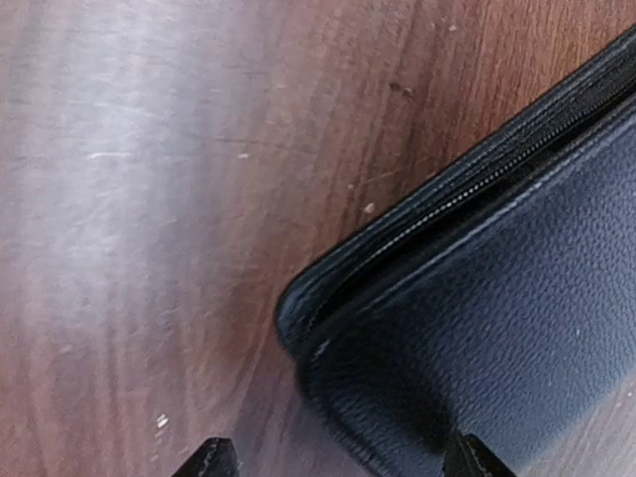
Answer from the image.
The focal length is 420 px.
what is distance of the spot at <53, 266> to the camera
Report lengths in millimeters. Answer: Relative to the camera, the spot at <53, 266> sits at a depth of 100 millimetres.
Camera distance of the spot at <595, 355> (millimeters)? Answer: From where the picture was taken, the spot at <595, 355> is about 135 millimetres away.
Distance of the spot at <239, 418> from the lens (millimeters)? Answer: The spot at <239, 418> has a depth from the camera of 120 millimetres.
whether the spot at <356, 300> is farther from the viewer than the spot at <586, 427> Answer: nope
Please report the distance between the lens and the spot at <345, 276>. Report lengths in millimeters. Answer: From the viewpoint of this photo, the spot at <345, 276> is 114 millimetres away.
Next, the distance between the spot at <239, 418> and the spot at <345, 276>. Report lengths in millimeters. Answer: The distance separating the spot at <239, 418> and the spot at <345, 276> is roughly 55 millimetres.
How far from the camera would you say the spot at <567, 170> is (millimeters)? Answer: Relative to the camera, the spot at <567, 170> sits at a depth of 111 millimetres.
